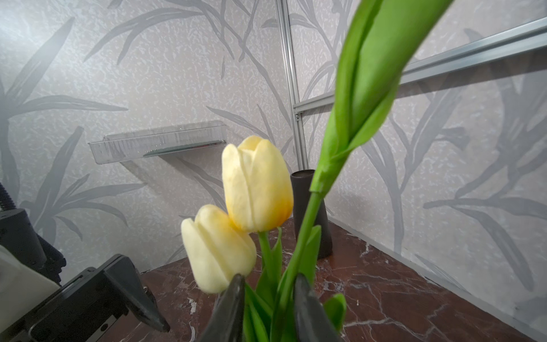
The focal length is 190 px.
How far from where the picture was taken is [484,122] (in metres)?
0.306

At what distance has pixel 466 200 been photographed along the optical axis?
1.140ft

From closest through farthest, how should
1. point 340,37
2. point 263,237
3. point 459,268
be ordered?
point 263,237 < point 459,268 < point 340,37

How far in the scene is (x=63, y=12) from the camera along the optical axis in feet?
1.717

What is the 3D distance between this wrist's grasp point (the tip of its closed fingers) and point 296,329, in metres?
0.024

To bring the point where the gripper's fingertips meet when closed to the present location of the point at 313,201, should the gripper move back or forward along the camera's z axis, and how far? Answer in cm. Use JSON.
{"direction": "back", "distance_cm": 1.7}

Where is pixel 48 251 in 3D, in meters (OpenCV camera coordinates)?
(-0.284, 0.096, 0.249)

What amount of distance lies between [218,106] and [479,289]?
78.5cm

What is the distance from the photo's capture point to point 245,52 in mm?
698

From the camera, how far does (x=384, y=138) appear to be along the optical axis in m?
0.469

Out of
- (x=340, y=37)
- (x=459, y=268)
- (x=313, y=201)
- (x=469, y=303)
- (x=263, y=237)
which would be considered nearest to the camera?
(x=313, y=201)

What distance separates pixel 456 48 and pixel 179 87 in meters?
0.683

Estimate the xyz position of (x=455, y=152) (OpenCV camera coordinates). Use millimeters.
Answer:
(342, -34, 348)

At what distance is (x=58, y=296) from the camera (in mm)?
169

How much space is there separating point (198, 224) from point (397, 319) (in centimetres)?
40.9

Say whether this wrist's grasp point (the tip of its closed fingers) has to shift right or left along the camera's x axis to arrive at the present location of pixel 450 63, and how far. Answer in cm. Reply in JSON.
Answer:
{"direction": "right", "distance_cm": 28.9}

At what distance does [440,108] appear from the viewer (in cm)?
35.3

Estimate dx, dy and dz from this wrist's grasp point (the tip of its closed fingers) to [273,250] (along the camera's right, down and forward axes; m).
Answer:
(0.005, -0.011, 0.009)

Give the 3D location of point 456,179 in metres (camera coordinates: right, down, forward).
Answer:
(0.352, 0.012, 0.354)

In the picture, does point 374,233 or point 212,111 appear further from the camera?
point 212,111

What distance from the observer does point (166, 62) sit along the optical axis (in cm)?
62.0

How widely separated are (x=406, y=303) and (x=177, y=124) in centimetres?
74.3

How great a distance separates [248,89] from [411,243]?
2.182 feet

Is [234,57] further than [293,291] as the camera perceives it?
Yes

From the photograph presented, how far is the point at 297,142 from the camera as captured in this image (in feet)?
2.634

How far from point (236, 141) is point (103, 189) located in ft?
1.472
